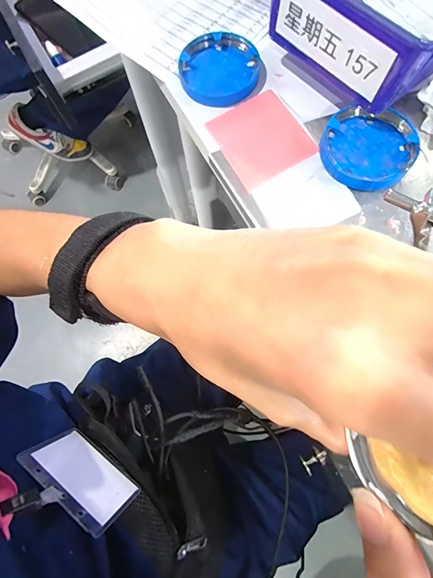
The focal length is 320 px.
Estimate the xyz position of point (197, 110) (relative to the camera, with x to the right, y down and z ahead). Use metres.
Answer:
(-0.019, -0.173, 0.308)

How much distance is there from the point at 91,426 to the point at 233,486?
0.21 meters

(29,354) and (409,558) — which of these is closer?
(409,558)

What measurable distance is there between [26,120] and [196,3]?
3.061 feet

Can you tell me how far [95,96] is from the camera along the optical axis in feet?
3.11

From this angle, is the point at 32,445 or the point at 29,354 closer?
the point at 32,445

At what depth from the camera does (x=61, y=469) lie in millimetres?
305

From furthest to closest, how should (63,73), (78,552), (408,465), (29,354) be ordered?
(29,354) → (63,73) → (78,552) → (408,465)

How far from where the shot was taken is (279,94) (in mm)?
310

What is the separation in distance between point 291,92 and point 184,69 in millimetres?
111

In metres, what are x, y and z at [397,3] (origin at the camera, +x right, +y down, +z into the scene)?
(0.183, -0.290, 0.322)

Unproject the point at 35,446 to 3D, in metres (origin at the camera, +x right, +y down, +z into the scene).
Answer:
(-0.176, 0.153, 0.308)

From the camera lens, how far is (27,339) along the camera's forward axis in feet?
3.38

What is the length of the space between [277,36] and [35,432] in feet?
1.44

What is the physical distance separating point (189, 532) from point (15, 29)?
744 millimetres

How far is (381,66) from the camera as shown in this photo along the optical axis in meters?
0.24

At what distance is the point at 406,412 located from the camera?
0.06 m

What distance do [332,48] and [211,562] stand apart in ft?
1.78

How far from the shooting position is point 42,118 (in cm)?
102.6

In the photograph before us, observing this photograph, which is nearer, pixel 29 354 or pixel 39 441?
pixel 39 441

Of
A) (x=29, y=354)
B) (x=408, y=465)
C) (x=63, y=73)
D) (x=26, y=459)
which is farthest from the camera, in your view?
(x=29, y=354)

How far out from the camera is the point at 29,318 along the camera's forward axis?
1012mm

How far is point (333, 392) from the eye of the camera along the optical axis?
6.9 cm
